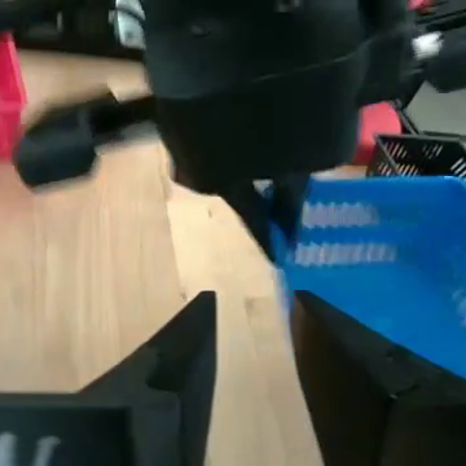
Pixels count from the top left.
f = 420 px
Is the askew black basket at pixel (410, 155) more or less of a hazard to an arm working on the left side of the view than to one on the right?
less
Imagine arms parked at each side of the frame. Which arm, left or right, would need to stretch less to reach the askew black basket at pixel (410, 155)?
right
